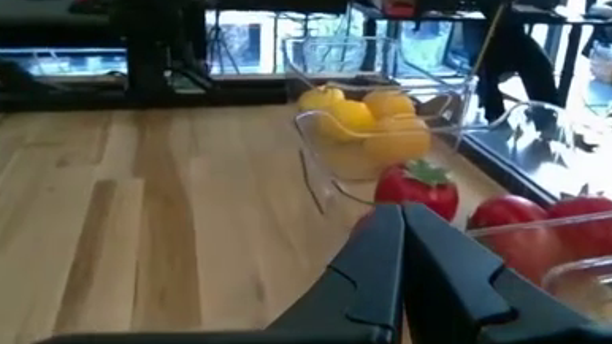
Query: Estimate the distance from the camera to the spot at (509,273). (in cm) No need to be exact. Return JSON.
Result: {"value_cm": 7}
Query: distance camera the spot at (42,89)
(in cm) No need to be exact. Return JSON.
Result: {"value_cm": 71}
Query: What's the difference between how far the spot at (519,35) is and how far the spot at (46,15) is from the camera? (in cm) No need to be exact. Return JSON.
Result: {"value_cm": 164}
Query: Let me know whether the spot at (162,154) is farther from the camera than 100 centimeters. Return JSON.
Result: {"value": false}
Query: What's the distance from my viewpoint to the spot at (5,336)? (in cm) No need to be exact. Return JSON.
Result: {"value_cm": 33}
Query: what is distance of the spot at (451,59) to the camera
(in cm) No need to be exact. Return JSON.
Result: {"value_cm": 338}
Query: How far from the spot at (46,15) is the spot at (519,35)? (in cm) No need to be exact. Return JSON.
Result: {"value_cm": 236}
